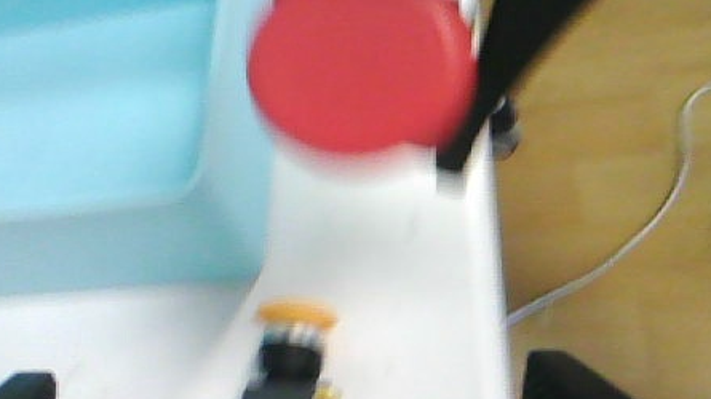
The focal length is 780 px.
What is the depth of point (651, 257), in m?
1.115
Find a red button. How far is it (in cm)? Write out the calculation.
Pixel: (363, 63)
Opposite edges: (267, 19), (468, 105)
Size in the image = sqrt((468 - 267)^2 + (105 - 19)^2) = 219 px
True size: about 4.0 cm
Depth = focal length * true size / size in the image = 780 * 4.0 / 219 = 14.2 cm
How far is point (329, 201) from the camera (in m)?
0.413
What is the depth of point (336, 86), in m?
0.142
